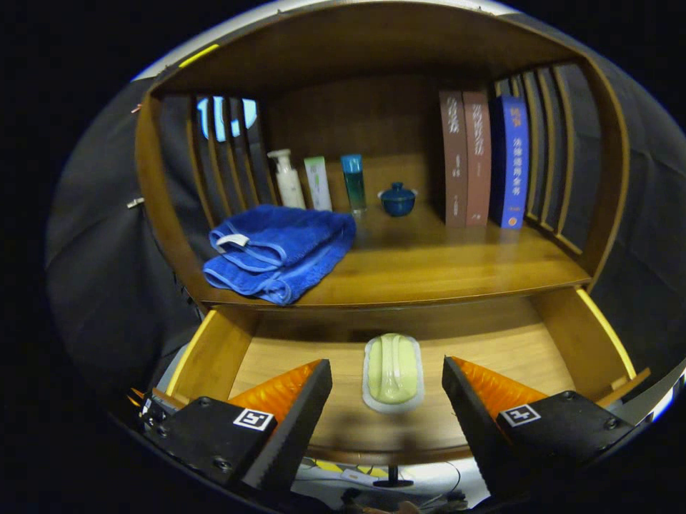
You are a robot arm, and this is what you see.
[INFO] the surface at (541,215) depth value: 11.0 in.
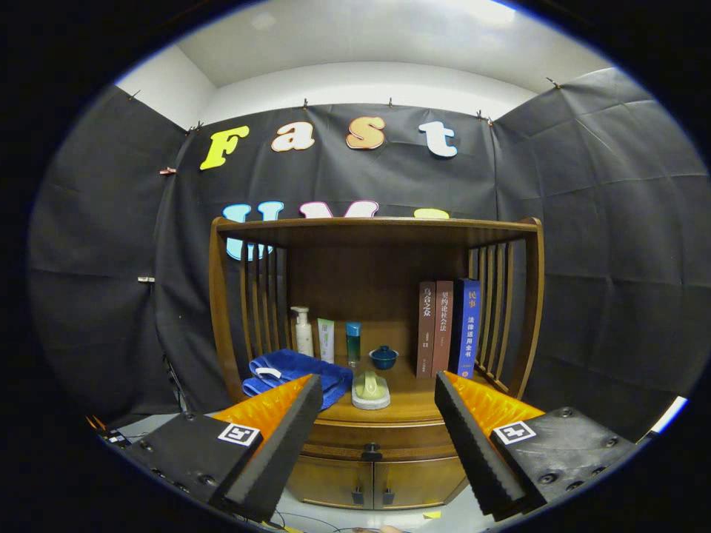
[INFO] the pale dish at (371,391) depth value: 15.9 in.
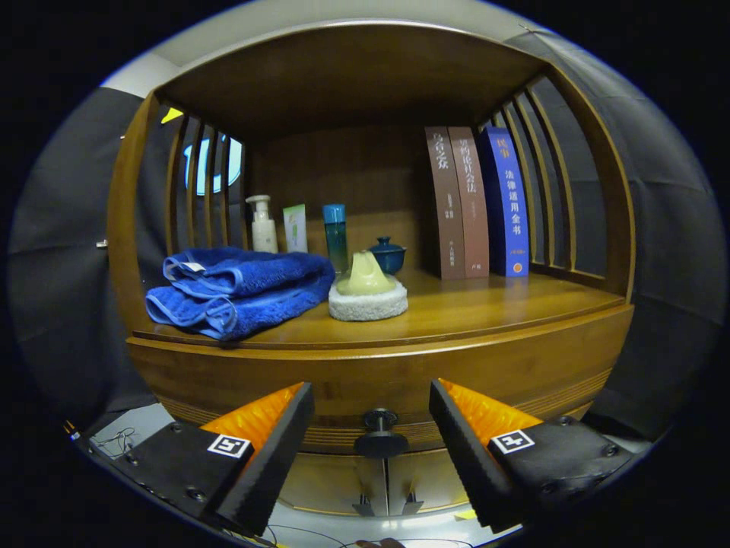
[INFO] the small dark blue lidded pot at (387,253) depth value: 15.2 in.
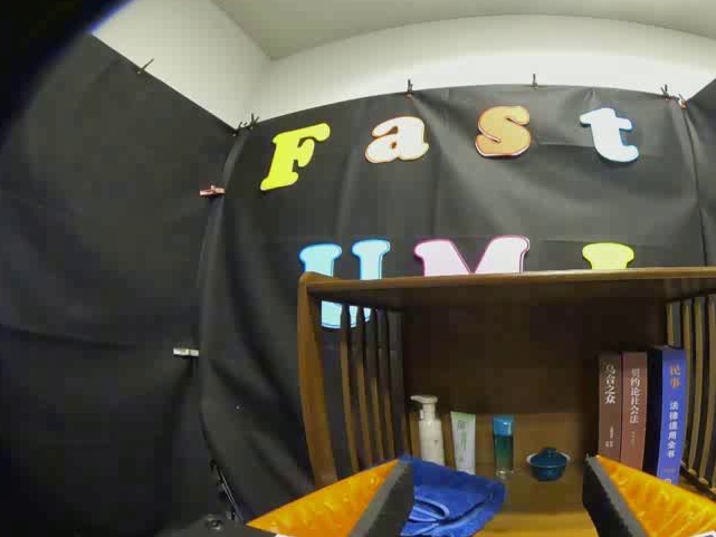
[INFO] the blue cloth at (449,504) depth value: 14.6 in.
